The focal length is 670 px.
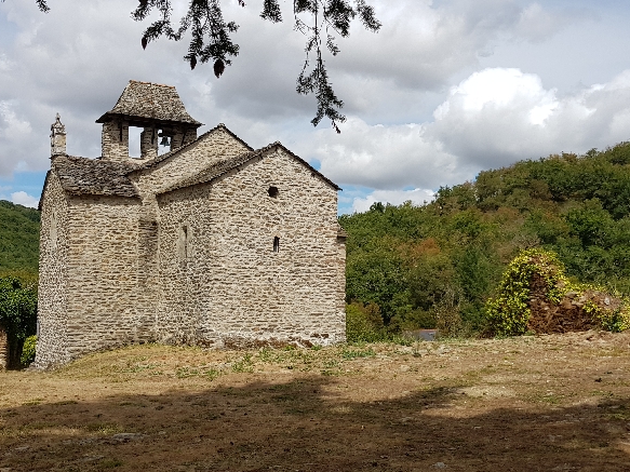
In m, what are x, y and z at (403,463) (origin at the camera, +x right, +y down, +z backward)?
(0.96, 2.48, -7.20)

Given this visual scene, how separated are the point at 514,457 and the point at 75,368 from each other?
15.2 m

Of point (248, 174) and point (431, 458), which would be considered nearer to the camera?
point (431, 458)

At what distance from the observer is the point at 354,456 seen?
7.65 meters

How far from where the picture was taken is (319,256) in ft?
68.7

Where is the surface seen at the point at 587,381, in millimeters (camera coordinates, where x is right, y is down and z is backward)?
(5037, 2704, -11977)

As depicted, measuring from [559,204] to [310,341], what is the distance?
43.0 m

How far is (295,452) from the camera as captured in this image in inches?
314

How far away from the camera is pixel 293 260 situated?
20595 mm

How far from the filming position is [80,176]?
22.0m

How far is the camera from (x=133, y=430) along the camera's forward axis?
31.4 ft

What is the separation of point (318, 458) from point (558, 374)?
7.21 meters

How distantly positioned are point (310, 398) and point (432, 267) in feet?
107

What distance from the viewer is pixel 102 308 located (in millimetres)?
21301

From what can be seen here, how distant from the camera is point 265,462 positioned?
7505mm

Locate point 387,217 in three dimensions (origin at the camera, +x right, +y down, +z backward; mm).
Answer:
(6542, -1651, -59810)

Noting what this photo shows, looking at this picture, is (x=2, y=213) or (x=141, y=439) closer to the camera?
(x=141, y=439)

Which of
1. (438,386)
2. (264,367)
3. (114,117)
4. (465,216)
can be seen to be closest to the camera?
(438,386)

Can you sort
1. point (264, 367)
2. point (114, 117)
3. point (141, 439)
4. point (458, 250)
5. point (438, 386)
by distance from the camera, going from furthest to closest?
1. point (458, 250)
2. point (114, 117)
3. point (264, 367)
4. point (438, 386)
5. point (141, 439)

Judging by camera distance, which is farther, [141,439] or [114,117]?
[114,117]

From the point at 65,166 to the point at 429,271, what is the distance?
26.3m

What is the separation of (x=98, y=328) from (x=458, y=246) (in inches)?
1276

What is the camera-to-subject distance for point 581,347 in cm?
1685
